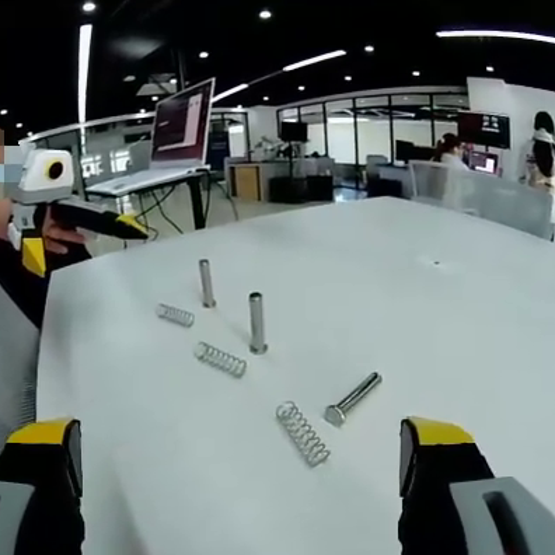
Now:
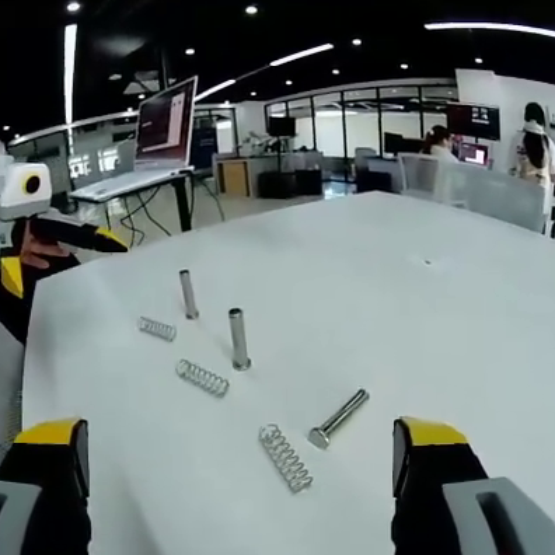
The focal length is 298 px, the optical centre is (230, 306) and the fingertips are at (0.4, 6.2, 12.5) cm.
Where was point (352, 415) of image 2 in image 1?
[367, 395]
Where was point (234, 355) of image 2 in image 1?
[252, 340]
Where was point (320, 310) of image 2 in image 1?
[333, 302]
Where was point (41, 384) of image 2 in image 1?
[56, 367]
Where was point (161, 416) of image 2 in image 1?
[180, 395]
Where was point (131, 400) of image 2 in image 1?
[149, 380]
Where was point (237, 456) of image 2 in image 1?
[253, 433]
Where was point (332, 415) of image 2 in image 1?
[348, 395]
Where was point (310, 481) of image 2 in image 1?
[327, 455]
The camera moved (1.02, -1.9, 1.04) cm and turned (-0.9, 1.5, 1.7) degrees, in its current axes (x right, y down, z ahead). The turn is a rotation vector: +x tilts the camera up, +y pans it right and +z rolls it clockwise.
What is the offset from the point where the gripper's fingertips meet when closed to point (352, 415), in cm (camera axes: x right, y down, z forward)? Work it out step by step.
Match in image 1: (367, 395)
Lens distortion: too large to triangulate
Estimated depth ≈ 20.7 cm
Right of the camera ≈ 9.5 cm
Down from the camera ≈ 8.5 cm
From the fingertips = (right, down, depth) - fingertips = (9.5, 8.5, 20.7) - (0.4, 6.2, 12.5) = (9.1, 2.3, 8.2) cm
Between the fingers? no
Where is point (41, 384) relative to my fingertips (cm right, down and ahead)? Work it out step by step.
Match in image 1: (56, 367)
Lens distortion: too large to triangulate
Estimated depth ≈ 27.3 cm
Right of the camera ≈ -20.9 cm
Down from the camera ≈ 8.7 cm
From the fingertips = (right, down, depth) - fingertips = (-20.9, 8.7, 27.3) - (0.4, 6.2, 12.5) = (-21.3, 2.5, 14.8) cm
Between the fingers? no
